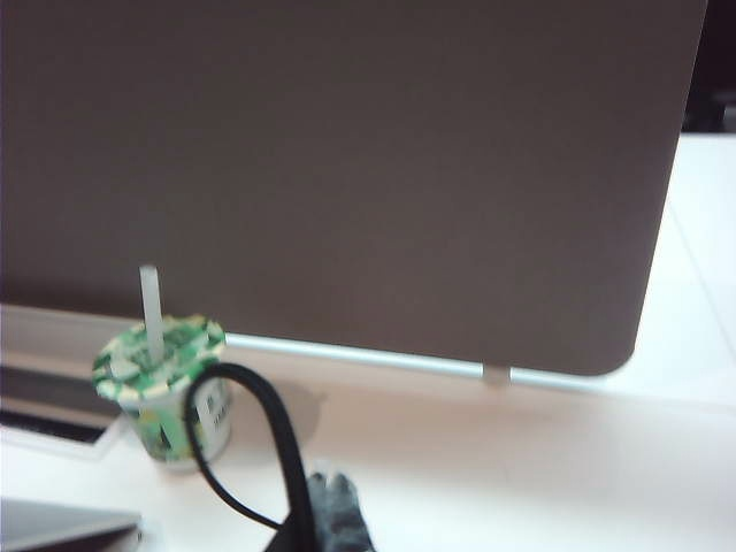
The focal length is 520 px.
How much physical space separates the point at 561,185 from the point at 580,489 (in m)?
0.211

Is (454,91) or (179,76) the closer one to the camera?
(454,91)

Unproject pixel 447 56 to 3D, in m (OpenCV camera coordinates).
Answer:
(0.045, -0.134, 0.323)

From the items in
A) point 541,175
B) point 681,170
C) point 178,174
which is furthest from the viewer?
point 681,170

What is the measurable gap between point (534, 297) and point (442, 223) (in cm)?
8.9

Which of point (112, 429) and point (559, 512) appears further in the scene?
point (112, 429)

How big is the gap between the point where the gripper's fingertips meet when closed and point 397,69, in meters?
0.293

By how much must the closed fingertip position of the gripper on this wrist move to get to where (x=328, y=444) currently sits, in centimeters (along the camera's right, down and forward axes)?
(-2.8, 9.9, 32.3)

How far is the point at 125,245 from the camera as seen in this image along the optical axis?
1.579ft

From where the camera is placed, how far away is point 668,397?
43.6 cm

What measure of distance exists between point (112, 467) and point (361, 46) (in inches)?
14.48

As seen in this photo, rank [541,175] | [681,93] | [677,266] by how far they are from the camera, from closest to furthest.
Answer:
1. [681,93]
2. [541,175]
3. [677,266]

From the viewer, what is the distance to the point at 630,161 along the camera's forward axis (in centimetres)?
32.5

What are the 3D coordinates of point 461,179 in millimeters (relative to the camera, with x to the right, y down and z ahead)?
(60, -65, 360)

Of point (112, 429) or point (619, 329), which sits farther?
point (112, 429)

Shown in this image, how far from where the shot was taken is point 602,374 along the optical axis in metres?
0.417

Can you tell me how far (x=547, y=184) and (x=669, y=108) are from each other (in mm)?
79

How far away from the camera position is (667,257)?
0.623 m

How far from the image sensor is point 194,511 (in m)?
0.377

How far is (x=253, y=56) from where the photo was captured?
14.08 inches

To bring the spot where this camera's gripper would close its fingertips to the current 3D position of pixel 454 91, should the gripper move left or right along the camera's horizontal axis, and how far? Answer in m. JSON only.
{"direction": "right", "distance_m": 0.060}

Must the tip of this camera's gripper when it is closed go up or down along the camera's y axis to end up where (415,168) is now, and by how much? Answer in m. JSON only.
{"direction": "up", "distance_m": 0.111}

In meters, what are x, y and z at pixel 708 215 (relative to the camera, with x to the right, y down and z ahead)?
(0.448, -0.079, 0.704)

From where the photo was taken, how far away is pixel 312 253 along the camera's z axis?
42.7cm

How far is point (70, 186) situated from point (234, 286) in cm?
16.8

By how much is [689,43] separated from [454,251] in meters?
0.188

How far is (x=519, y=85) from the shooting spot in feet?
1.050
